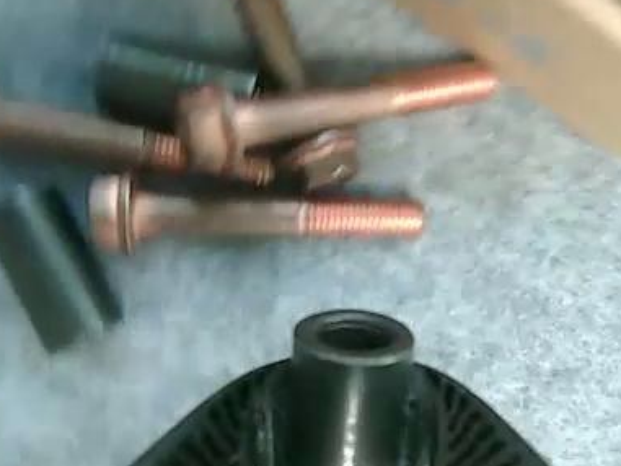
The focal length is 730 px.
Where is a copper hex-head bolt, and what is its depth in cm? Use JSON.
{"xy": [129, 217], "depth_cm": 15.7}
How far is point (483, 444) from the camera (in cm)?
10.5
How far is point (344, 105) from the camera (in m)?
0.160
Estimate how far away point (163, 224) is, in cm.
16.1
